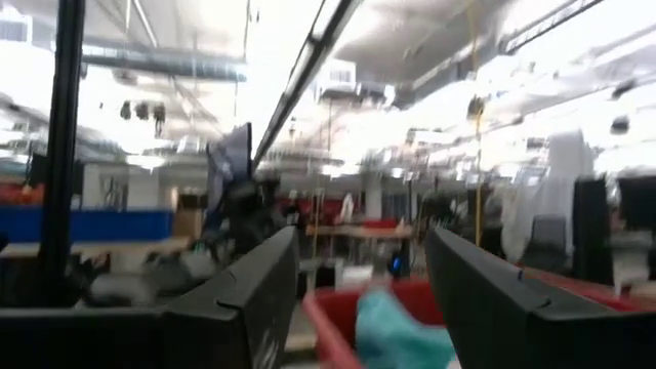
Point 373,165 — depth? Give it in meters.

5.720 m.

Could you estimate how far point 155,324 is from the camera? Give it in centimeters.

3.5 cm.

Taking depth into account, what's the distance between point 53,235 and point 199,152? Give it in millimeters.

4907 mm.

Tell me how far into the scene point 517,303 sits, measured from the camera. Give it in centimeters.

6.3 cm.

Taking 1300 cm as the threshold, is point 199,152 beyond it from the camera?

No.

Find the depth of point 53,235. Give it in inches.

26.3 in.

